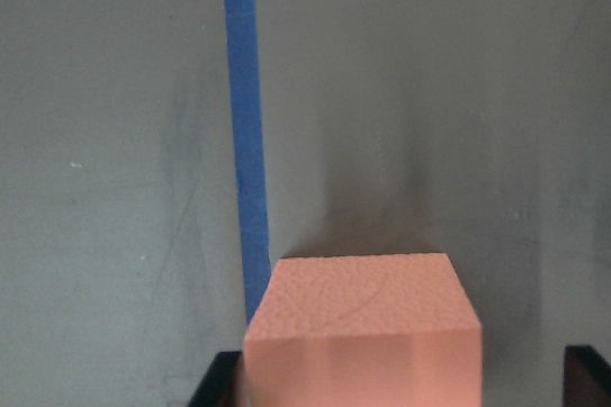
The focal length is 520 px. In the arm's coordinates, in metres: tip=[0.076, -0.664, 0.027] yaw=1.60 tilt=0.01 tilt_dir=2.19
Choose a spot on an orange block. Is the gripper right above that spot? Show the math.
Orange block: at (364, 344)
Where the gripper would land: (401, 360)
Offset right in the image ≈ -0.011 m
Offset up in the image ≈ 0.019 m
Image right, in the arm's axes = (cos(yaw), sin(yaw)) = (cos(1.60), sin(1.60)) = (-0.029, 1.000)
Image up, in the arm's axes = (-sin(yaw), cos(yaw)) = (-1.000, -0.029)
Move = offset right * image right + offset up * image up = -0.011 * (-0.029, 1.000) + 0.019 * (-1.000, -0.029) = (-0.019, -0.012) m
New position = tip + move = (0.076, -0.664) + (-0.019, -0.012) = (0.057, -0.676) m
Distance to move = sqrt((-0.019)^2 + (-0.012)^2) = 0.022 m
Lined up (within 0.02 m)? 0.022 >= 0.02, so no
